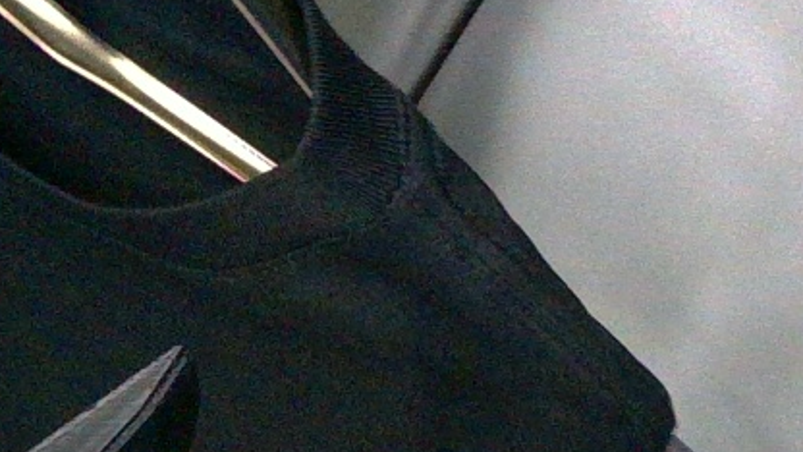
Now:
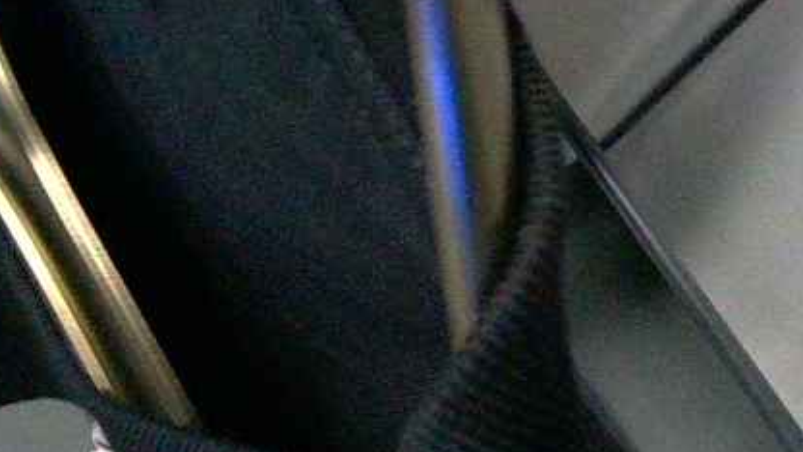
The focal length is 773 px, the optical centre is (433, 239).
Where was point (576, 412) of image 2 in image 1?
on the gripper
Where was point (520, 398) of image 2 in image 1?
on the gripper
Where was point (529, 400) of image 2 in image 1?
on the gripper
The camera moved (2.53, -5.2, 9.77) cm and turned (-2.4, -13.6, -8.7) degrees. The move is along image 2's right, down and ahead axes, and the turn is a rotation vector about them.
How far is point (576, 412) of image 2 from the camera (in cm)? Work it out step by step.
Same point in image 1: it moves with the camera, so can't triangulate
Estimated depth: about 7.0 cm
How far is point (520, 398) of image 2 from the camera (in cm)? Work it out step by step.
Same point in image 1: it moves with the camera, so can't triangulate
Estimated depth: about 6.5 cm
